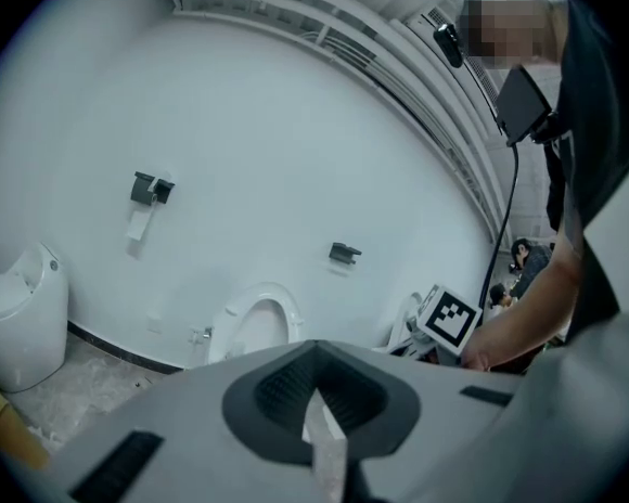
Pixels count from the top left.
From the camera, how far is the spot at column 452, row 304?
[1] 2.8 inches
[2] 6.2 inches
[3] 1.9 inches
[4] 4.2 inches
[2] 6.2 inches
Estimate the distance between the camera and the spot at column 333, row 206.
[1] 89.0 inches
[2] 40.7 inches
[2] 40.7 inches
So is the spot at column 193, row 346 further from the camera than 20 inches, would you say?
[1] Yes
[2] No
[1] Yes
Depth to the spot at column 348, row 173, please.
[1] 41.8 inches
[2] 71.6 inches
[1] 41.8 inches
The spot at column 187, row 169 is how far from the camera?
[1] 19.0 inches
[2] 27.2 inches
[2] 27.2 inches
